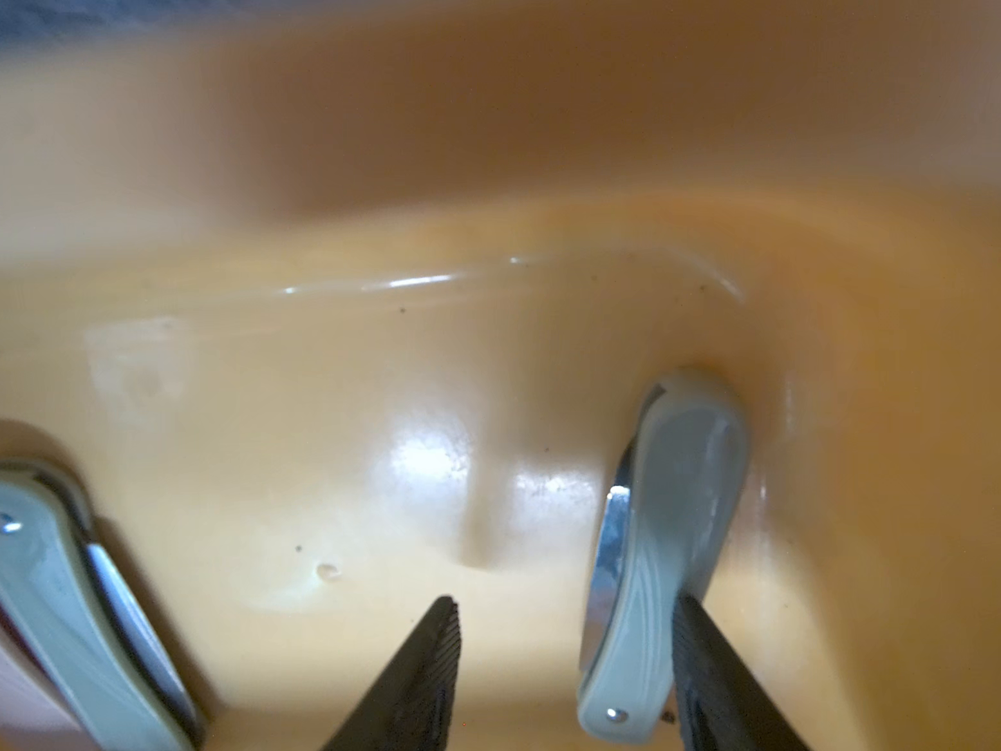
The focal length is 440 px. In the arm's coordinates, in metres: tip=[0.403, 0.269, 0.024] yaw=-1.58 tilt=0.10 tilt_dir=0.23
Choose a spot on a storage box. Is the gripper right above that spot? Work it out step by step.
Storage box: pixel (333, 402)
Going straight down, the gripper lands at: (561, 582)
Offset right in the picture ~ -0.047 m
Offset up in the picture ~ 0.045 m
Picture right, in the arm's axes = (cos(yaw), sin(yaw)) = (cos(-1.58), sin(-1.58)) = (-0.009, -1.000)
Picture up, in the arm's axes = (-sin(yaw), cos(yaw)) = (1.000, -0.009)
Move = offset right * picture right + offset up * picture up = -0.047 * (-0.009, -1.000) + 0.045 * (1.000, -0.009) = (0.045, 0.047) m
Target = tip + move = (0.403, 0.269) + (0.045, 0.047) = (0.448, 0.316) m
Length of the move = sqrt(0.045**2 + 0.047**2) = 0.065 m
Lined up (within 0.02 m)? 0.065 >= 0.02, so no
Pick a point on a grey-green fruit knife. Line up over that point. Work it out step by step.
Grey-green fruit knife: pixel (660, 549)
Going straight down, the gripper lands at: (561, 582)
Offset right in the picture ~ 0.021 m
Offset up in the picture ~ 0.019 m
Picture right, in the arm's axes = (cos(yaw), sin(yaw)) = (cos(-1.58), sin(-1.58)) = (-0.009, -1.000)
Picture up, in the arm's axes = (-sin(yaw), cos(yaw)) = (1.000, -0.009)
Move = offset right * picture right + offset up * picture up = 0.021 * (-0.009, -1.000) + 0.019 * (1.000, -0.009) = (0.019, -0.021) m
Target = tip + move = (0.403, 0.269) + (0.019, -0.021) = (0.422, 0.248) m
Length of the move = sqrt(0.019**2 + (-0.021)**2) = 0.028 m
Lined up before the move (within 0.02 m)? 0.028 >= 0.02, so no
